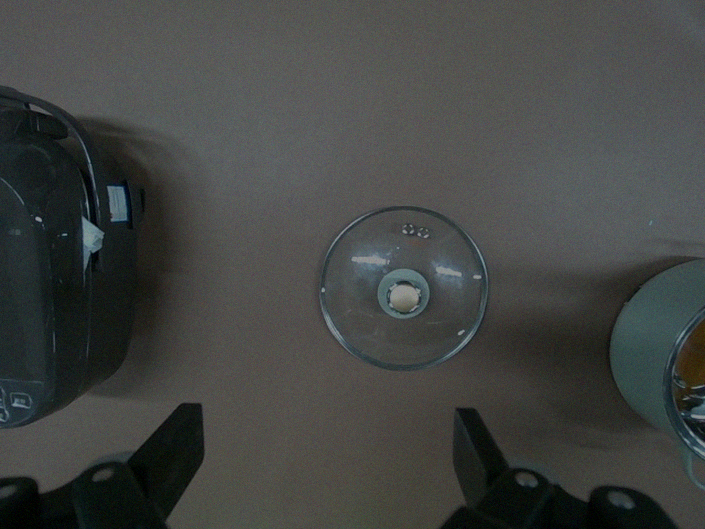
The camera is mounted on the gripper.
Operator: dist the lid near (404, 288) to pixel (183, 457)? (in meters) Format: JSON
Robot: {"estimate_m": 0.446}
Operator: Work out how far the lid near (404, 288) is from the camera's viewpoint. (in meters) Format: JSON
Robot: {"estimate_m": 0.563}
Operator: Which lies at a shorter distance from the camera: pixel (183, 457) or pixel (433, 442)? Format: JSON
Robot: {"estimate": "pixel (183, 457)"}
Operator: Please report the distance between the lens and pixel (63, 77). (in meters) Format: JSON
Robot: {"estimate_m": 0.600}
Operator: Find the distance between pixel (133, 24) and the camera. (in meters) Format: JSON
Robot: {"estimate_m": 0.585}
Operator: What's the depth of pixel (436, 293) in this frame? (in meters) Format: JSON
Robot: {"estimate_m": 0.614}
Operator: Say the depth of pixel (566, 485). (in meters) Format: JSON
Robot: {"estimate_m": 0.648}
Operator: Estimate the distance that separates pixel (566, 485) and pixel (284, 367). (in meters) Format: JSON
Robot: {"estimate_m": 0.468}
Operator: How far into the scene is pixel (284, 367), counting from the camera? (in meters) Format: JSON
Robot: {"estimate_m": 0.648}
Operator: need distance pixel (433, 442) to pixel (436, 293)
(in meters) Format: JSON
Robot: {"estimate_m": 0.233}
